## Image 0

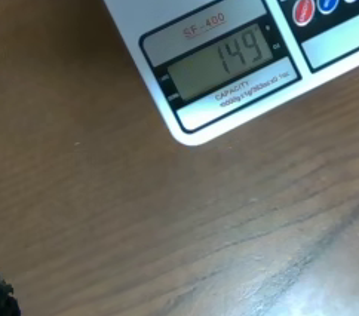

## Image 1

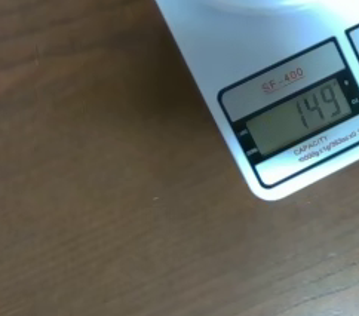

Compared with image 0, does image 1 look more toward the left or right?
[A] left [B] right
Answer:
A
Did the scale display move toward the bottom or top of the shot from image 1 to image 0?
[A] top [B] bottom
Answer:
A
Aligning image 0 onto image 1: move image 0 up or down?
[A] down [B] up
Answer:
A
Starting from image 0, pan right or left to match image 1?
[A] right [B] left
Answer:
B
